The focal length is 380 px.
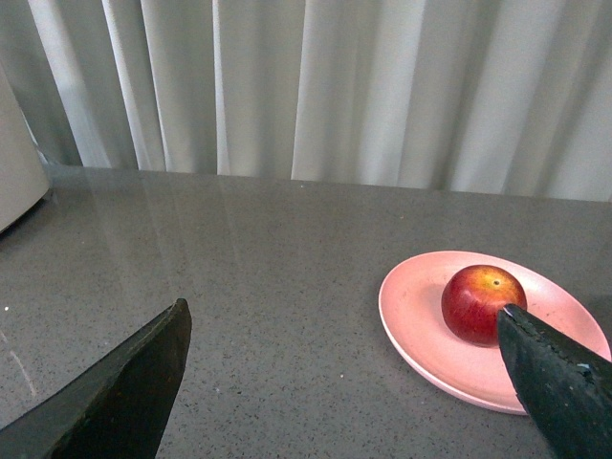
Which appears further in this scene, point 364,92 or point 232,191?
point 232,191

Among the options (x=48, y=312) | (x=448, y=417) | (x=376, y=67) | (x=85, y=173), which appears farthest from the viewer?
(x=85, y=173)

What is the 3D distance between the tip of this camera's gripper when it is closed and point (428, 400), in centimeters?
29.4

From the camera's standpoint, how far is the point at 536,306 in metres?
0.443

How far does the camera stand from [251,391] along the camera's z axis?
0.353 meters

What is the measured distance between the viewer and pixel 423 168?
2.359 ft

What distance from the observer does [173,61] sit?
64.9 centimetres

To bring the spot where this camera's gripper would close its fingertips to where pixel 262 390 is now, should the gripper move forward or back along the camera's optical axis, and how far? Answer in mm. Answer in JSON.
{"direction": "forward", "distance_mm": 252}

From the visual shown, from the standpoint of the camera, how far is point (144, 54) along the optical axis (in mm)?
659

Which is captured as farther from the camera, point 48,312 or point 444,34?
point 444,34

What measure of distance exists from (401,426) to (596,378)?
0.289 m

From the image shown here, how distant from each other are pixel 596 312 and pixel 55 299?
2.111 feet

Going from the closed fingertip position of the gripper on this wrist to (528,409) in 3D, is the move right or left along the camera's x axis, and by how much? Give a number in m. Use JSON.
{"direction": "right", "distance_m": 0.043}

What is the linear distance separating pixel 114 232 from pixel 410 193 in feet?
1.691

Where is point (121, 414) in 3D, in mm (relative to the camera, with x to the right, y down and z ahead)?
(-34, 33, 70)

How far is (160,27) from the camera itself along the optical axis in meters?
0.610

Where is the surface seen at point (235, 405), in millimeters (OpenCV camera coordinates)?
(-62, 153, 341)

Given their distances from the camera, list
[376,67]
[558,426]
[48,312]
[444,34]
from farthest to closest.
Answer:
[376,67] → [444,34] → [48,312] → [558,426]

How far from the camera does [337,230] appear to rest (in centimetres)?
59.7

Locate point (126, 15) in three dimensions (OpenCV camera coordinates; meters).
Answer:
(-0.290, -0.357, 0.614)

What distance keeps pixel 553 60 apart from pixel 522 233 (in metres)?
0.276

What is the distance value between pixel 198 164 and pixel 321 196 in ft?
0.920

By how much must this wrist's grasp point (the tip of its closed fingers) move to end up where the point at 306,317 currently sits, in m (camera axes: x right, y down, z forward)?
(-0.007, 0.073, 0.334)

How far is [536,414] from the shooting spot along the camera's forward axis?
0.085 meters

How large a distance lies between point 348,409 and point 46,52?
78.0 cm

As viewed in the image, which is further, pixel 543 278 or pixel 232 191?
pixel 232 191

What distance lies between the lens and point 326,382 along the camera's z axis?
36.2 centimetres
